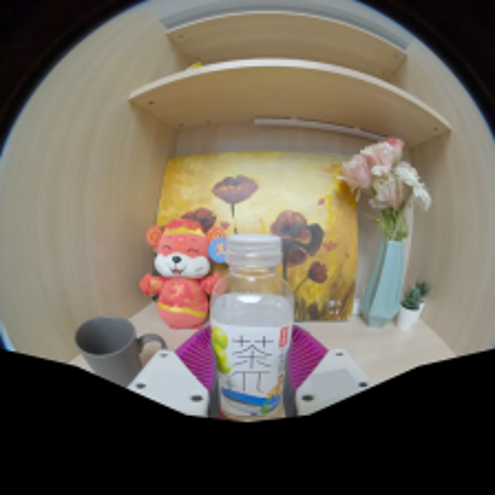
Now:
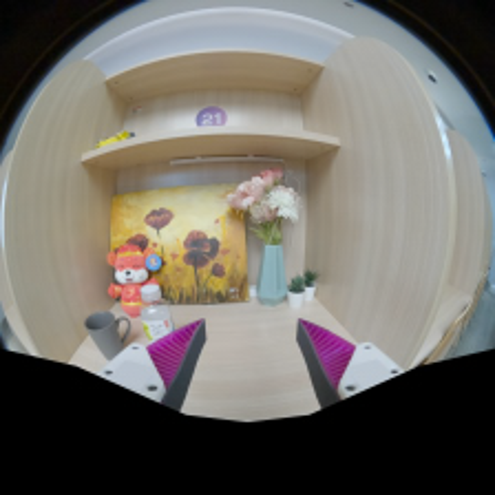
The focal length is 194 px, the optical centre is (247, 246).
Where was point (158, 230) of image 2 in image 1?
[232, 206]
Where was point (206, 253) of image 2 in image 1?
[304, 245]
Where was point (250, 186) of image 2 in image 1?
[380, 151]
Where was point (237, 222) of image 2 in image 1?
[347, 206]
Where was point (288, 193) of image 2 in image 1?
[412, 174]
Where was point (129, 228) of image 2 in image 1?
[187, 200]
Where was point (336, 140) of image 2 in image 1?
[447, 123]
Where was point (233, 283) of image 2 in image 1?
[335, 294]
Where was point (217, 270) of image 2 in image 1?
[316, 272]
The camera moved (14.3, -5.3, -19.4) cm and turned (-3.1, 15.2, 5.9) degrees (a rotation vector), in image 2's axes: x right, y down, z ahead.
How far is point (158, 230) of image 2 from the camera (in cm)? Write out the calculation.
Match in image 1: (232, 206)
Lens distortion: too large to triangulate
Depth ≈ 60.3 cm
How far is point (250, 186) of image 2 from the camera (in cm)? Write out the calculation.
Match in image 1: (380, 151)
Lens distortion: too large to triangulate
Depth ≈ 49.5 cm
